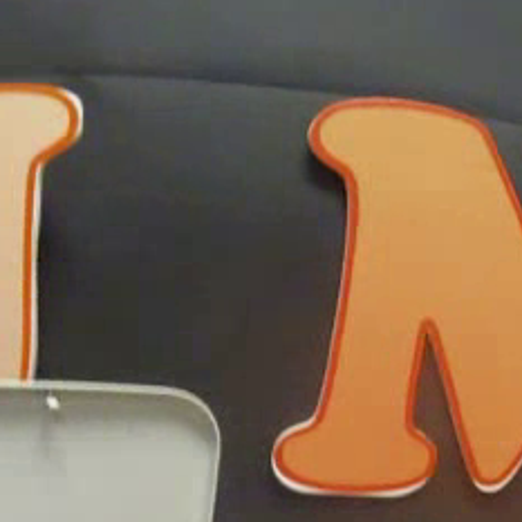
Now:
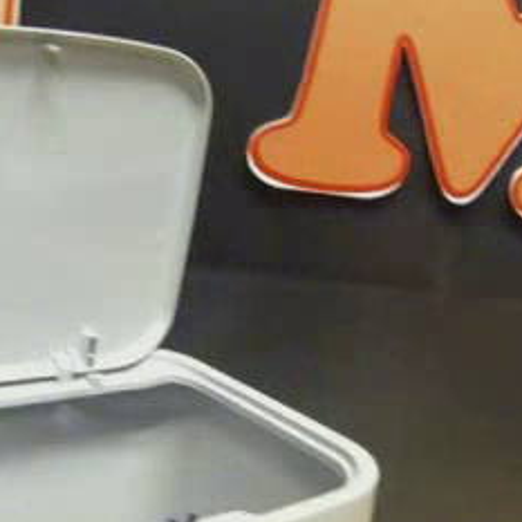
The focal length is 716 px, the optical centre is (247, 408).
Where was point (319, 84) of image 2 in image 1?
[341, 383]
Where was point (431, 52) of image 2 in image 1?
[456, 335]
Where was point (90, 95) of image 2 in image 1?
[94, 441]
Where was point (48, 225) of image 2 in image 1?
out of view
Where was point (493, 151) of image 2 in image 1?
out of view
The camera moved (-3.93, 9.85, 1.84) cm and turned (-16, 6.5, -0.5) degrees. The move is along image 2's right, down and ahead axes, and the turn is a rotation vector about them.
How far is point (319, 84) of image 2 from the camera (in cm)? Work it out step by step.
In image 1: (341, 383)
Lens distortion: too large to triangulate
Depth ≈ 46.5 cm
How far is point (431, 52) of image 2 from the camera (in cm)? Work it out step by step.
In image 1: (456, 335)
Lens distortion: too large to triangulate
Depth ≈ 45.9 cm
